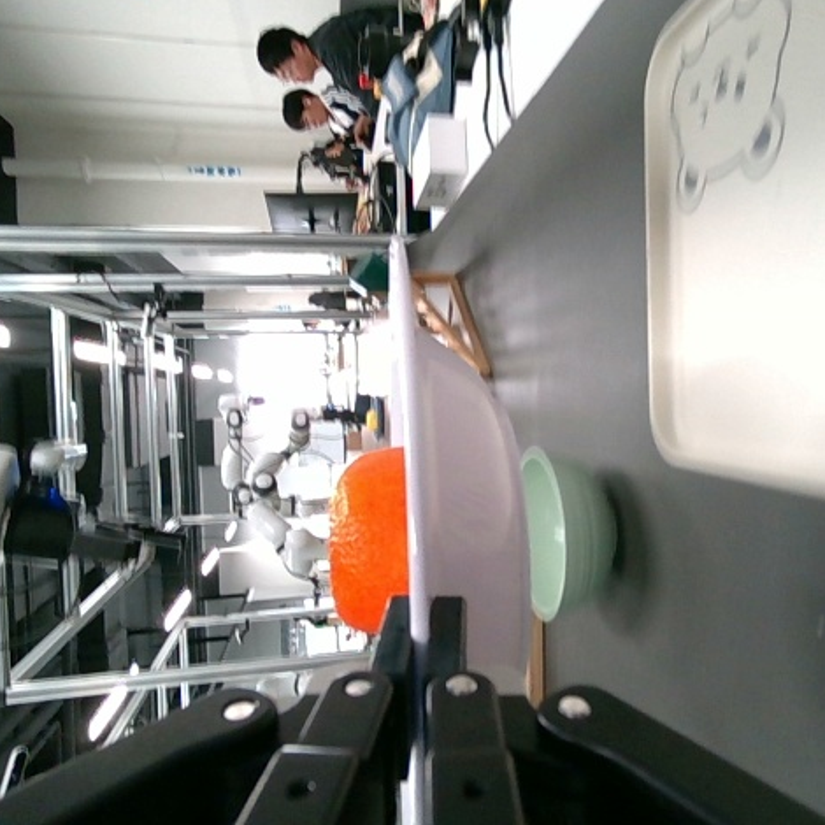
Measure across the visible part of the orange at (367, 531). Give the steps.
Actual span ≈ 5.8 cm
Opposite edges: (365, 454), (370, 631)
Span in pixels = √((370 − 365)² + (631 − 454)²) = 177 px
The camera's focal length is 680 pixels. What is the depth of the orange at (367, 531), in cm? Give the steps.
Distance = focal length × actual span / span in pixels = 680 × 5.8 / 177 = 22.3 cm
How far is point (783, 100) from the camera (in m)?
0.328
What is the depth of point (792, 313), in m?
0.328
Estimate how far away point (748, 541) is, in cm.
36.8
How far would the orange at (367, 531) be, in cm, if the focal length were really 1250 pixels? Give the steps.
Distance = focal length × actual span / span in pixels = 1250 × 5.8 / 177 = 41.0 cm
